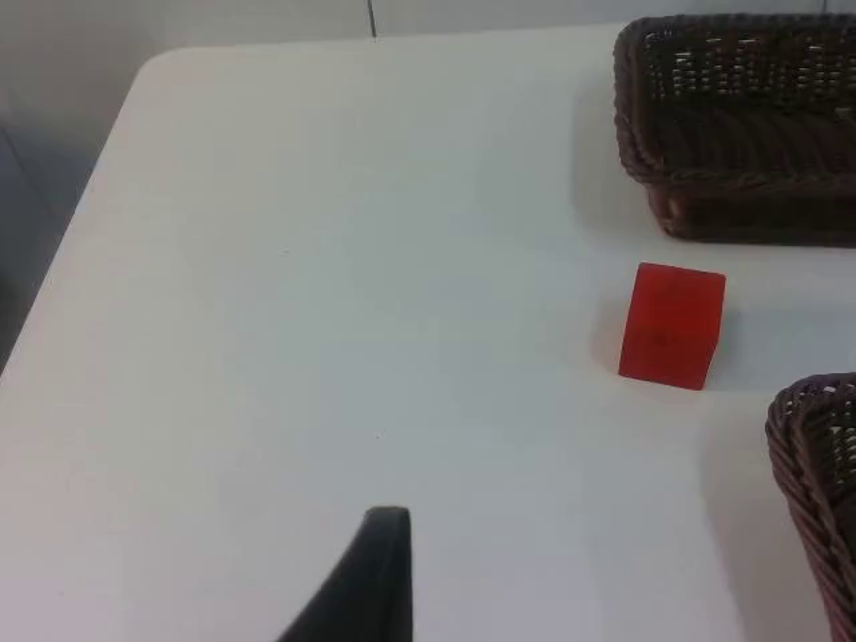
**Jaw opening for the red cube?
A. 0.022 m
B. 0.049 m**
B

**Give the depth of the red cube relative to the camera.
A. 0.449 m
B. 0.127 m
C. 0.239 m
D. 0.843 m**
A

